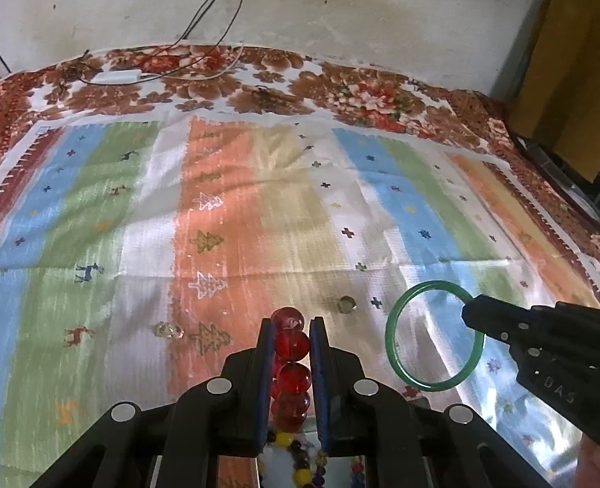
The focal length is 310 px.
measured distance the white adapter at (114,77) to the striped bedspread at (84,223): 22.9 in
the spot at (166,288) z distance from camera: 12.4 in
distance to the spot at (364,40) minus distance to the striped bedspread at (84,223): 21.3 in
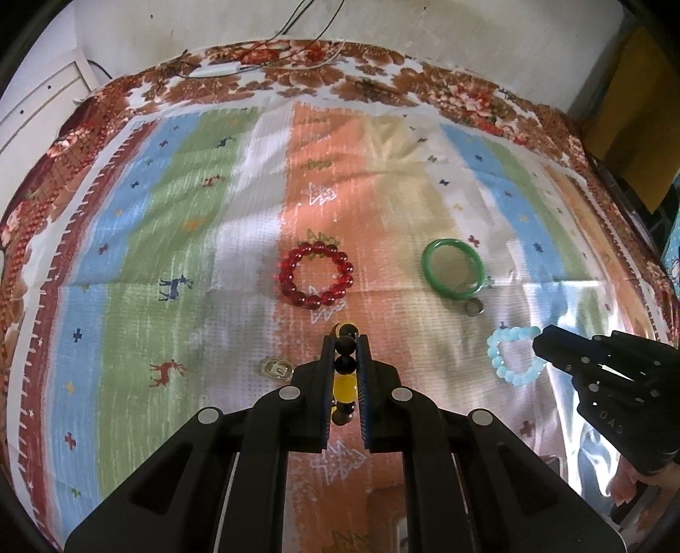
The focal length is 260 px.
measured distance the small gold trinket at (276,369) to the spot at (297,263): 4.1 in
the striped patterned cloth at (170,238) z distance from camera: 9.4 in
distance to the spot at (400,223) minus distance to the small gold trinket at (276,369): 4.0 in
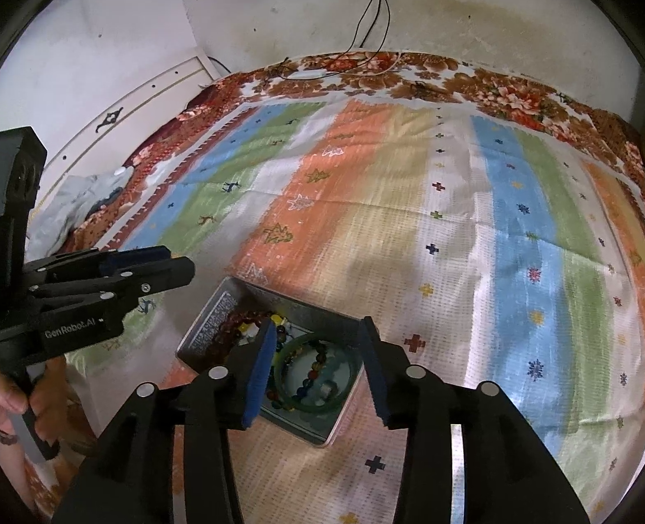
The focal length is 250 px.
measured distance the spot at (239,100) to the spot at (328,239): 30.5 in
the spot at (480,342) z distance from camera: 7.8 in
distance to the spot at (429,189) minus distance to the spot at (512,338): 5.4 in
